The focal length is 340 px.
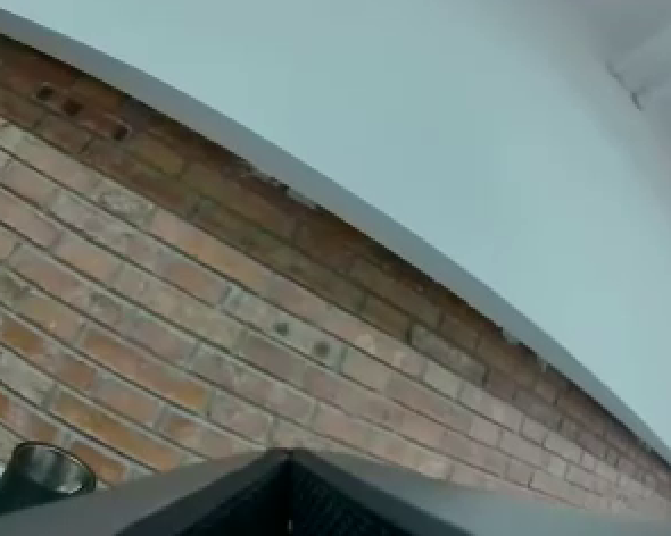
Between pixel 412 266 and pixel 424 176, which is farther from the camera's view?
pixel 412 266

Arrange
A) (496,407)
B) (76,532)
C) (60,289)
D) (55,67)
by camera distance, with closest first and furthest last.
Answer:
(76,532), (60,289), (55,67), (496,407)

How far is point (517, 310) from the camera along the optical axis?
637 mm

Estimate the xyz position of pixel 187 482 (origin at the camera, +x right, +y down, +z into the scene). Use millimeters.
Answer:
(-37, 56, 74)

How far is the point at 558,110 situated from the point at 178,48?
96.9cm

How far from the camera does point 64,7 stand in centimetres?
40.0

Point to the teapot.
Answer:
(32, 473)

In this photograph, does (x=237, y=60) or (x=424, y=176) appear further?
(x=424, y=176)

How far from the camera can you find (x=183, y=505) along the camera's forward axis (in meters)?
0.063

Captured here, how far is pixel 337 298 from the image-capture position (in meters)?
0.640

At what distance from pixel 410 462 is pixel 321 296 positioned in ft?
1.266

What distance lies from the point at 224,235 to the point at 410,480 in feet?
1.810

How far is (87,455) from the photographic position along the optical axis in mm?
414

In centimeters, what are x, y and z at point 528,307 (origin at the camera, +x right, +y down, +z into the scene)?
(38.7, 7.5, 65.0)

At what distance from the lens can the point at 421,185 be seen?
0.593 meters

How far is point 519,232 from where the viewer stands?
67.7cm

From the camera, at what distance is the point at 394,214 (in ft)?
1.828

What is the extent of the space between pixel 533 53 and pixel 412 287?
83.1cm
